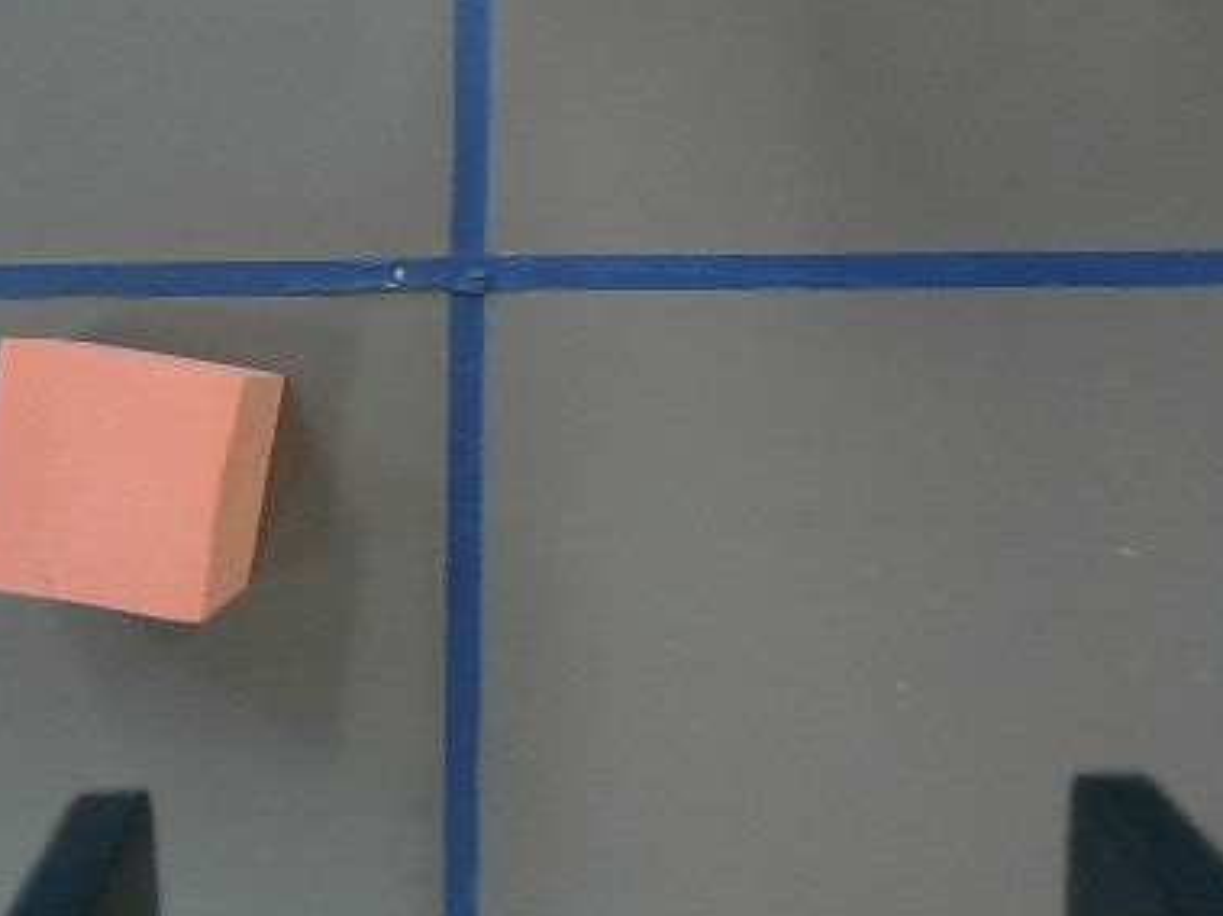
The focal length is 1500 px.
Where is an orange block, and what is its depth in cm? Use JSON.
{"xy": [121, 482], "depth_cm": 35.7}
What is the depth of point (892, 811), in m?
0.409
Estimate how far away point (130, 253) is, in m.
0.420
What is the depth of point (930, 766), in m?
0.410
